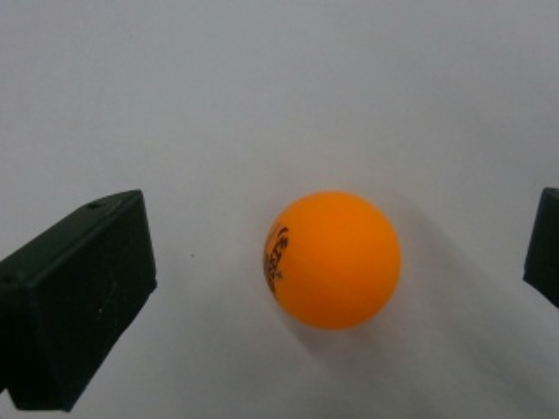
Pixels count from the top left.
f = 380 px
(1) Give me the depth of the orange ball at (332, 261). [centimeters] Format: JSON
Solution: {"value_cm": 9.9}
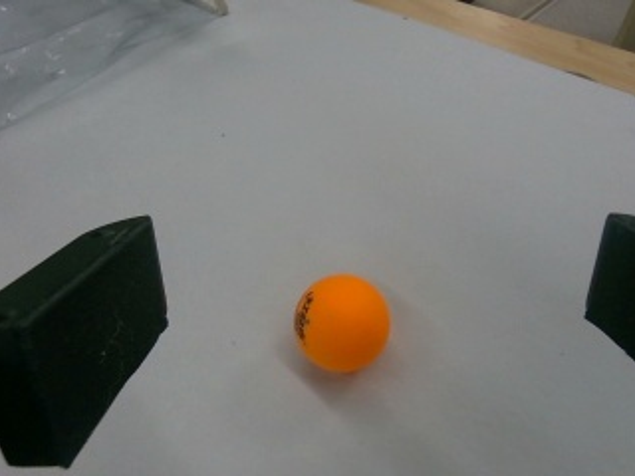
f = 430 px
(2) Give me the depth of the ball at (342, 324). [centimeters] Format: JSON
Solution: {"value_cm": 16.8}
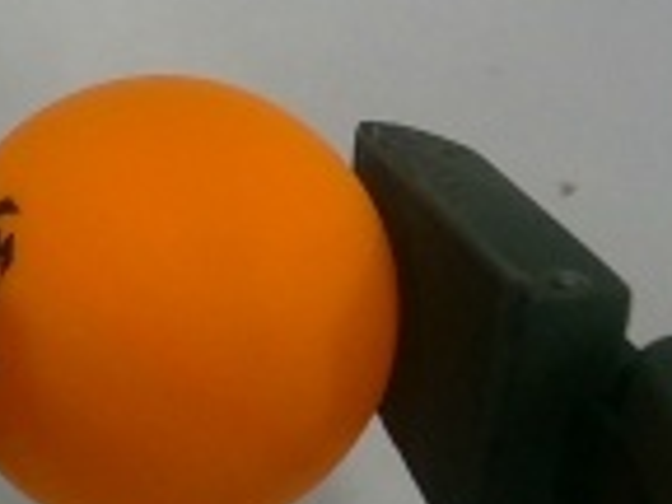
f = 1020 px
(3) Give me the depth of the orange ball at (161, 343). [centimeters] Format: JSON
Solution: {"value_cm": 8.2}
